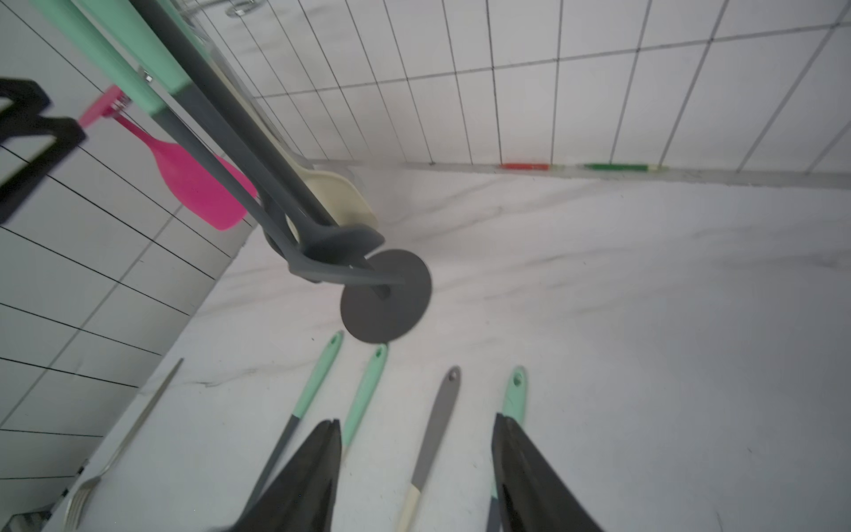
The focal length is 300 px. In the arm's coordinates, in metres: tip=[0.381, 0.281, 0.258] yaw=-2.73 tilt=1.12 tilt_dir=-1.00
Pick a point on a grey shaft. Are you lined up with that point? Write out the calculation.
Grey shaft: pixel (447, 394)
Spot straight below the gripper: (492, 480)
Error right in the picture: about -0.038 m
Error up in the picture: about 0.075 m
Picture right, in the arm's axes = (cos(yaw), sin(yaw)) = (cos(-2.73), sin(-2.73)) = (-0.916, -0.400)
Picture up, in the arm's axes = (-sin(yaw), cos(yaw)) = (0.400, -0.916)
Move = error right * picture right + error up * picture up = -0.038 * (-0.916, -0.400) + 0.075 * (0.400, -0.916) = (0.065, -0.053) m
Target = tip + move = (0.381, 0.281) + (0.065, -0.053) = (0.446, 0.228) m
Distance to move = sqrt(0.065^2 + (-0.053)^2) = 0.084 m
Lined up (within 0.02 m)? 0.084 >= 0.02, so no
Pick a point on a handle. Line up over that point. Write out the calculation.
Handle: pixel (332, 348)
Spot straight below the gripper: (492, 480)
Error right in the picture: about -0.192 m
Error up in the picture: about 0.140 m
Picture right, in the arm's axes = (cos(yaw), sin(yaw)) = (cos(-2.73), sin(-2.73)) = (-0.916, -0.400)
Picture up, in the arm's axes = (-sin(yaw), cos(yaw)) = (0.400, -0.916)
Move = error right * picture right + error up * picture up = -0.192 * (-0.916, -0.400) + 0.140 * (0.400, -0.916) = (0.232, -0.051) m
Target = tip + move = (0.381, 0.281) + (0.232, -0.051) = (0.613, 0.230) m
Distance to move = sqrt(0.232^2 + (-0.051)^2) = 0.238 m
Lined up to begin with (within 0.02 m)? 0.238 >= 0.02, so no
